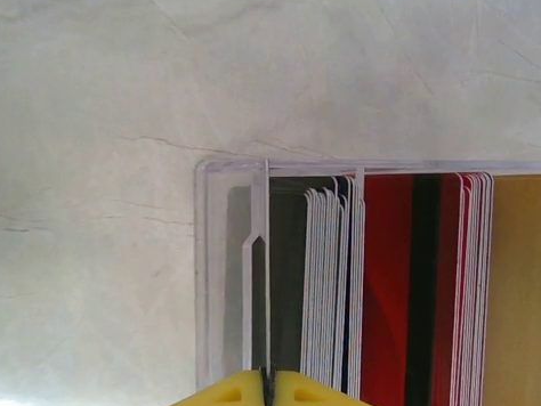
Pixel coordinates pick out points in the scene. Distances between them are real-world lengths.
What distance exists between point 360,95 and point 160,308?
0.406 ft

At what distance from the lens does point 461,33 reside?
203 millimetres

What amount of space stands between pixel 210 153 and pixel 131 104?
3.6cm

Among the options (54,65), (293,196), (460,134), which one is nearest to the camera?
(293,196)

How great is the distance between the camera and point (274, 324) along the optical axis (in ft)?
0.465

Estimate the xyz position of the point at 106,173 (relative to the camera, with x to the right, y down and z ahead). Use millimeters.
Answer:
(-65, -11, 178)

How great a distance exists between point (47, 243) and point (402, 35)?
171 mm

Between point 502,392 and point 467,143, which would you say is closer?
point 502,392

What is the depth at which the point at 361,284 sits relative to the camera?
13.9cm

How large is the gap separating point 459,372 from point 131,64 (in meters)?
0.161

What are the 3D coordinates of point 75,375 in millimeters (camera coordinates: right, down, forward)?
(-80, 71, 179)

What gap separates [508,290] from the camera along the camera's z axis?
0.451ft

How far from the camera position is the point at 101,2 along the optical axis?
0.576 ft

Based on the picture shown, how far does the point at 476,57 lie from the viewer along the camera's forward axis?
0.205 meters

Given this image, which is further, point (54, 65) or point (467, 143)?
point (467, 143)

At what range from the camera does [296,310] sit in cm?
13.5

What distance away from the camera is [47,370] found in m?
0.177
